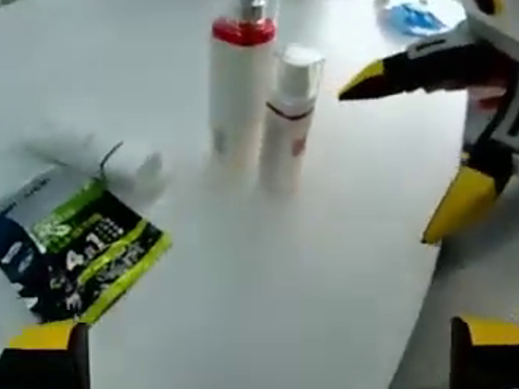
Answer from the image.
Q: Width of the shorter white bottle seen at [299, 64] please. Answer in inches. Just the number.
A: 1.3
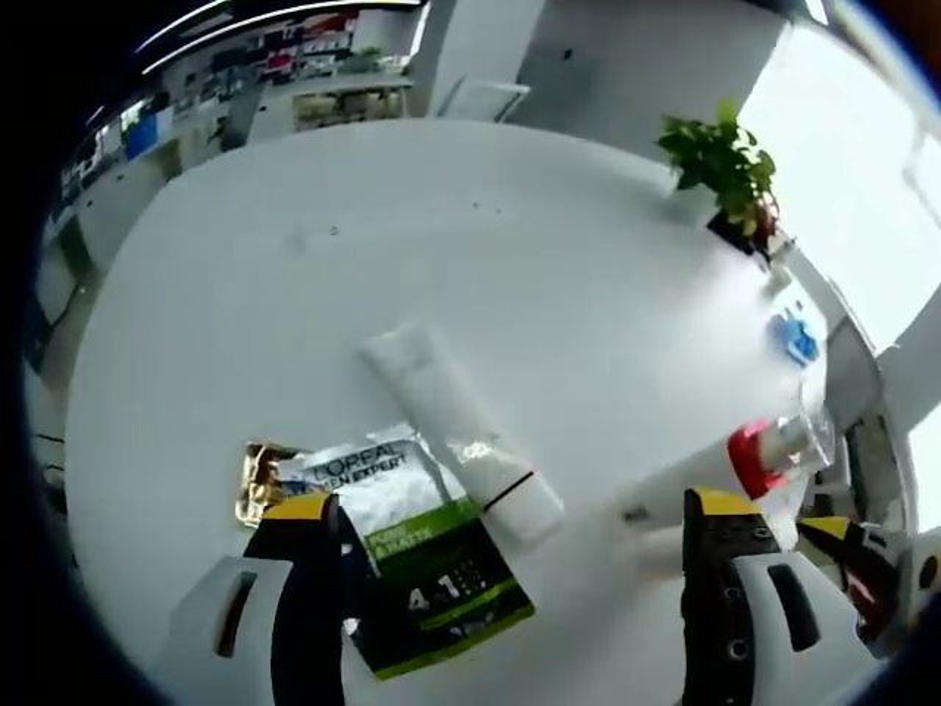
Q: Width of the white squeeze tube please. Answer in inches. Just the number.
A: 1.7
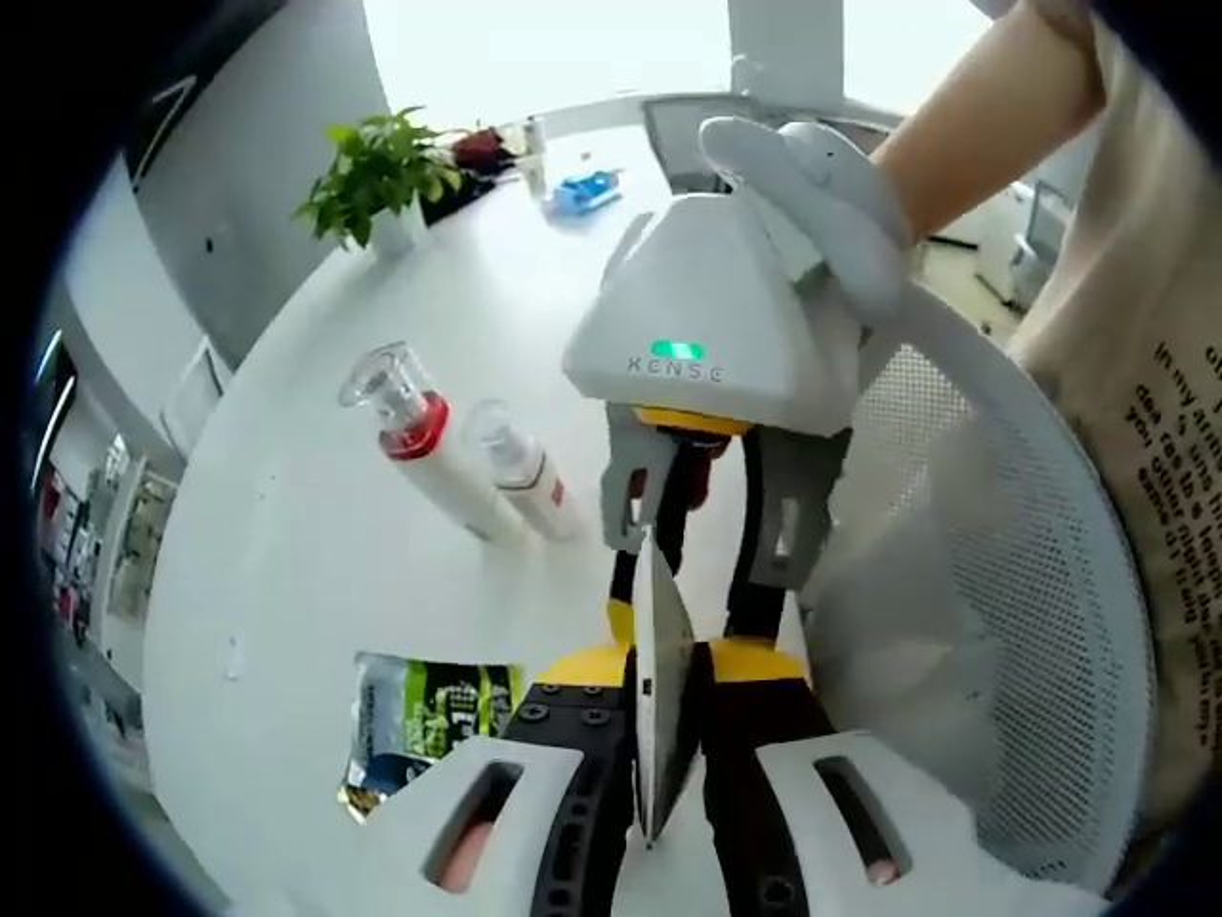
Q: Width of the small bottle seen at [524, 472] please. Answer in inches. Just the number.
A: 1.2
